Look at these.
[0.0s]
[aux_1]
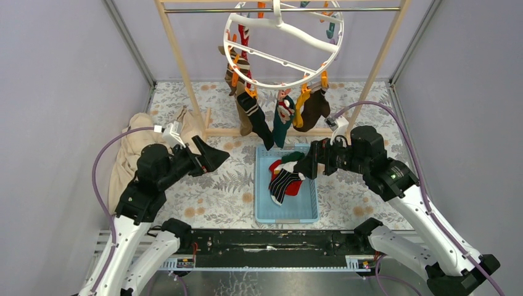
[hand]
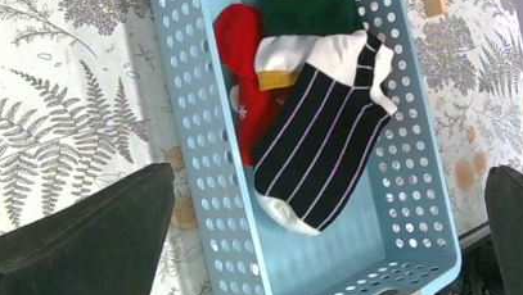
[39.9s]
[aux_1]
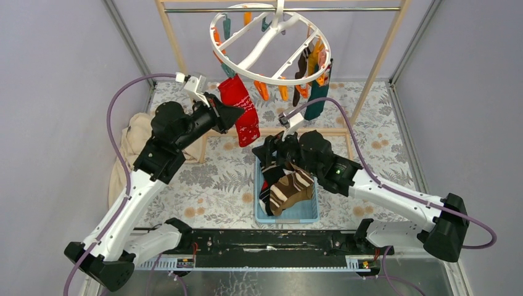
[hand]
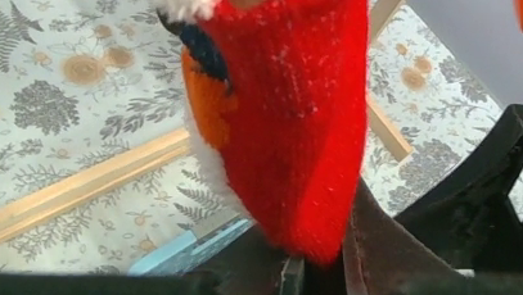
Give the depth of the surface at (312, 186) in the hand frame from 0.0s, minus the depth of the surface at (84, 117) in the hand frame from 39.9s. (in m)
-0.15
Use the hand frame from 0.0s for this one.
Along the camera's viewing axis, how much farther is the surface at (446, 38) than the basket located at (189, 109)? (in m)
0.26
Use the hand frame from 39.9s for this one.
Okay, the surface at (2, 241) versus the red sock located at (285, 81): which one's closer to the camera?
red sock located at (285, 81)
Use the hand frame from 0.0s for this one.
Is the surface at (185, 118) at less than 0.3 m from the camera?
no
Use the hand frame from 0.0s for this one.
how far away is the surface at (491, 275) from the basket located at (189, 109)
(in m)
0.40
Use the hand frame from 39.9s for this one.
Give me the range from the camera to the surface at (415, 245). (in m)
0.09
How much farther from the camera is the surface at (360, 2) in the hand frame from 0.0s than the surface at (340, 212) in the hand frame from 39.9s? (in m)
0.41
